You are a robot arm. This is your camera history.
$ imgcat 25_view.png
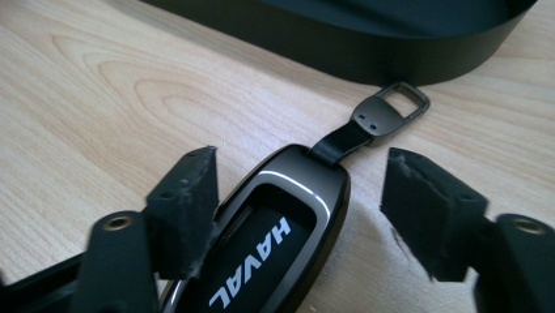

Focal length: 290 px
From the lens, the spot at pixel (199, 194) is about 0.08 m away.
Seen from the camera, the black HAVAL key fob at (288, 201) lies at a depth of 0.10 m.
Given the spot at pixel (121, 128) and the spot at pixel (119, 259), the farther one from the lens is the spot at pixel (121, 128).
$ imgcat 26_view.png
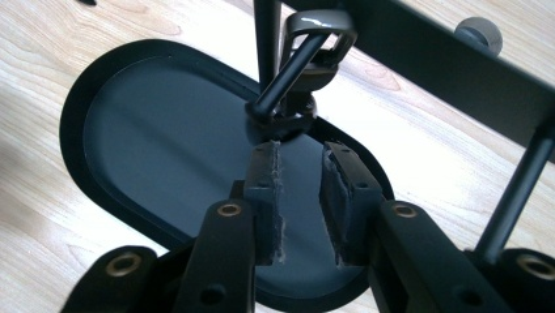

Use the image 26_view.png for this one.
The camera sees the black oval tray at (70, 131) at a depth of 0.25 m.
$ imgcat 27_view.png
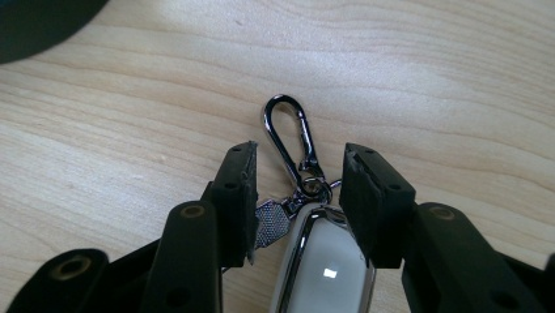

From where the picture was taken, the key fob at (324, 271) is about 0.11 m away.
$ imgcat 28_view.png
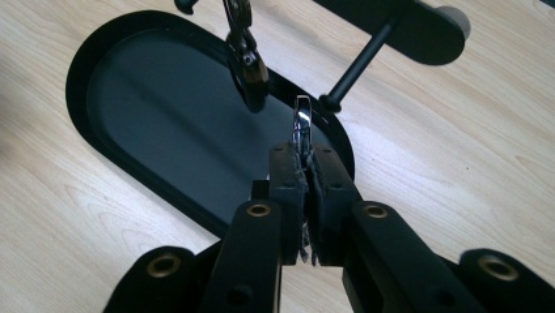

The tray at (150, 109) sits 0.29 m from the camera.
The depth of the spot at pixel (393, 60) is 0.30 m.
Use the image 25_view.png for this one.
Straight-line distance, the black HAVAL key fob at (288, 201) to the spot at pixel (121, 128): 0.10 m.
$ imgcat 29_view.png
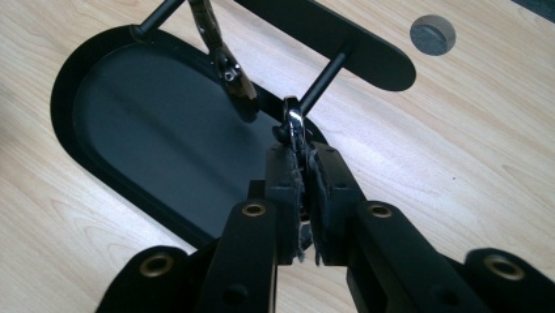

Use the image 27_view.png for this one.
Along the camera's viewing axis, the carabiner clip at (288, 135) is 0.13 m out.
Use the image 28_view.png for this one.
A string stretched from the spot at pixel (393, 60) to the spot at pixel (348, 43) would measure 0.05 m.
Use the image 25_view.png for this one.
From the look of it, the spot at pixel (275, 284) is 0.08 m from the camera.
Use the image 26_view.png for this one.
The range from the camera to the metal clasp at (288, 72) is 0.08 m.
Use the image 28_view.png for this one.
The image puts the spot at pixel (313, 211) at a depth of 0.09 m.
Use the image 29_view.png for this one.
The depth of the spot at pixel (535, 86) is 0.30 m.
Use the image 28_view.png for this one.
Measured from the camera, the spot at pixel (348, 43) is 0.31 m away.
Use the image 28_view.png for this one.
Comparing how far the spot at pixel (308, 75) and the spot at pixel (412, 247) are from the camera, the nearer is the spot at pixel (412, 247).
